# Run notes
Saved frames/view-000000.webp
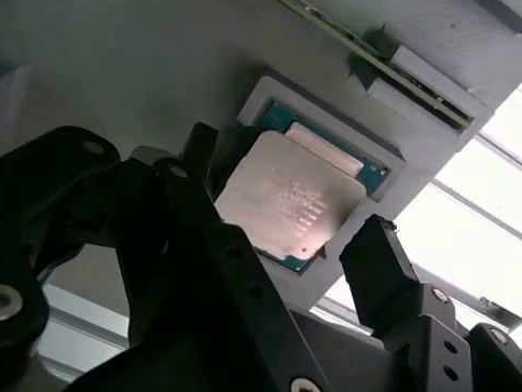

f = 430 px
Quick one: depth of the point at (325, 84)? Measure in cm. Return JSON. {"answer_cm": 14.3}
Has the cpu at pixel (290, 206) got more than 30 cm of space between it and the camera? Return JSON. {"answer": false}
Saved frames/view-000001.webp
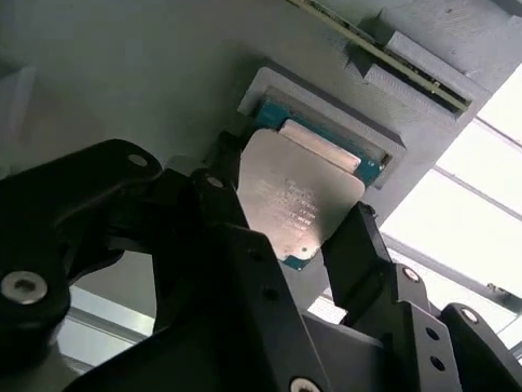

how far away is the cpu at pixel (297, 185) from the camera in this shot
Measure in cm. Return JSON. {"answer_cm": 14.1}
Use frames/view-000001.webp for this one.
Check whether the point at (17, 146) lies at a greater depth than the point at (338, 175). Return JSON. {"answer": true}
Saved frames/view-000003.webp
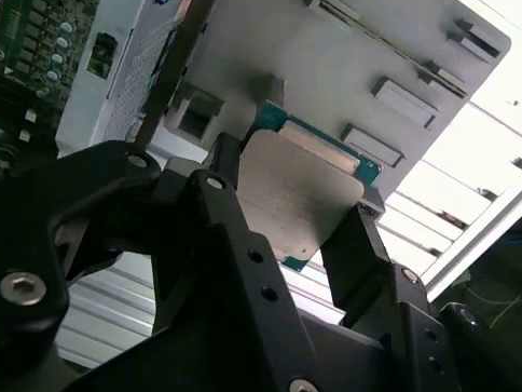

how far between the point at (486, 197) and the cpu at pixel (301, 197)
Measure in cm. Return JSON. {"answer_cm": 34.3}
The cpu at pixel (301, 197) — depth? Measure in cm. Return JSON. {"answer_cm": 14.2}
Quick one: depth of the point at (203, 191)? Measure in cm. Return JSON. {"answer_cm": 10.2}
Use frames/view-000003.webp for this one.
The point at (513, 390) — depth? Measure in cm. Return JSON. {"answer_cm": 8.9}
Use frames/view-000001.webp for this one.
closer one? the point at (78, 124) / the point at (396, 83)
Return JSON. {"answer": "point at (396, 83)"}
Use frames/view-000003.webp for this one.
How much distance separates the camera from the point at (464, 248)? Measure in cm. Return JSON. {"answer_cm": 44.5}
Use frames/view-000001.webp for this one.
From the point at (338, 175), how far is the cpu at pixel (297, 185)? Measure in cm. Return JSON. {"answer_cm": 1.4}
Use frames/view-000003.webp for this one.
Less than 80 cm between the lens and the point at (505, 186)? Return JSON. {"answer": true}
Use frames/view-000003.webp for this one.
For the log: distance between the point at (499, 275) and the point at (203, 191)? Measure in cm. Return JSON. {"answer_cm": 161.8}
